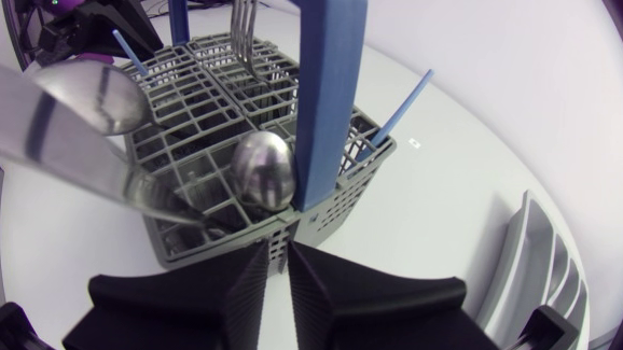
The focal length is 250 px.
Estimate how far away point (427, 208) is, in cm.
25.9
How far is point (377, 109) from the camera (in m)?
0.367
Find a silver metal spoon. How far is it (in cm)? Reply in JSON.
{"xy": [264, 171], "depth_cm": 9.7}
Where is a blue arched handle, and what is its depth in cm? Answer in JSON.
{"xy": [330, 97], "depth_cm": 7.5}
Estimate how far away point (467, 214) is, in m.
0.257
